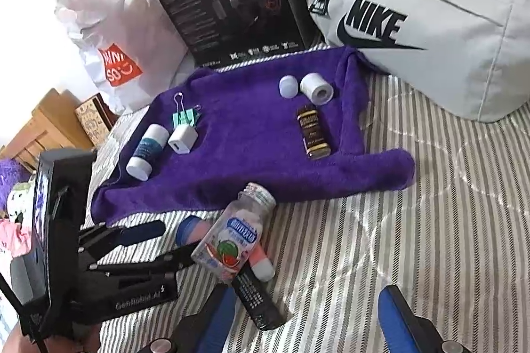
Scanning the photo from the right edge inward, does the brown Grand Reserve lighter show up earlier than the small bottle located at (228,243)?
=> yes
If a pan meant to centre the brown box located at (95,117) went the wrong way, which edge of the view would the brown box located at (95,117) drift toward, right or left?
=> left
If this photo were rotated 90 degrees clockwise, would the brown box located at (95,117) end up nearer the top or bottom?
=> top
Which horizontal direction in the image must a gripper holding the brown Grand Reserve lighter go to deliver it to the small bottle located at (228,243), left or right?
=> left
